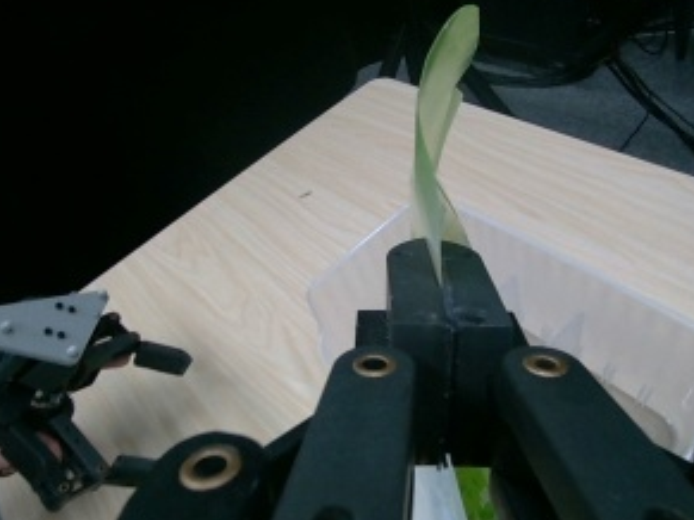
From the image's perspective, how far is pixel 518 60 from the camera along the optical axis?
5.614 feet

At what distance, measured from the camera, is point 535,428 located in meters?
0.06

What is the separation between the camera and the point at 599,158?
0.49m

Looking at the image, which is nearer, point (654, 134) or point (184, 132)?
point (184, 132)

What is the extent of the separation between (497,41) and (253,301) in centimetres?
154.3

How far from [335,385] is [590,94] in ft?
5.99

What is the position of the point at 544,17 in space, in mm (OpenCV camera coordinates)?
(617, -755, 1554)

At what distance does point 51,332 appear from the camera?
12.50 inches

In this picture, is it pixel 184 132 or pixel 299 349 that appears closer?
pixel 299 349

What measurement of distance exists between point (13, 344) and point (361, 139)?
43.2 cm

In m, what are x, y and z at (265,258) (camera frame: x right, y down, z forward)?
(-0.082, -0.001, 0.536)

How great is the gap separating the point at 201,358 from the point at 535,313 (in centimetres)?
28.9

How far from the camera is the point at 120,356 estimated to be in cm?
41.0

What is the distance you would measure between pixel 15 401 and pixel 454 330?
1.098 ft

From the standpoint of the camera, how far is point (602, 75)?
5.450ft

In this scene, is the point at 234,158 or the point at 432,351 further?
the point at 234,158

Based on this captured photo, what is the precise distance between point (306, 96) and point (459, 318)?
4.459 ft

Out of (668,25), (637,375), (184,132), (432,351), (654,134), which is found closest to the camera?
(432,351)

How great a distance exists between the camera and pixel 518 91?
5.687 ft

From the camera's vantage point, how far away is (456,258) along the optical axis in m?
0.10

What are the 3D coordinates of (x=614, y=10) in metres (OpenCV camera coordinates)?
(0.852, -0.796, 1.574)

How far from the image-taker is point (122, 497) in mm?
406

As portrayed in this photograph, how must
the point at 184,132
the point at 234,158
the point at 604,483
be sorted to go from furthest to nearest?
1. the point at 234,158
2. the point at 184,132
3. the point at 604,483
